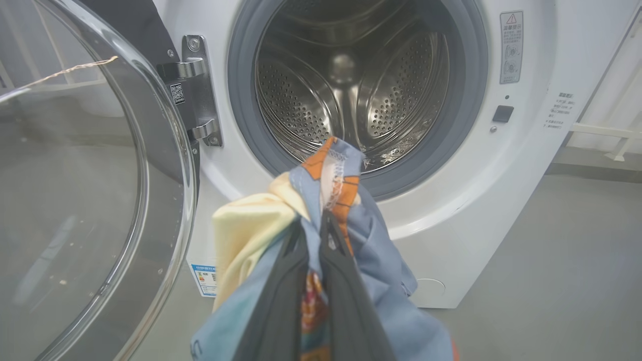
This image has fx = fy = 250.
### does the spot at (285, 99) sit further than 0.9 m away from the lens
Nope

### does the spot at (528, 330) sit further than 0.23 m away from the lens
Yep

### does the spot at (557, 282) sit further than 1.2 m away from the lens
Nope

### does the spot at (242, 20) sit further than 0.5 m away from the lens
Nope

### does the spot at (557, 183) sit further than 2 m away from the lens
Nope

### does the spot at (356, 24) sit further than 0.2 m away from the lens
Yep

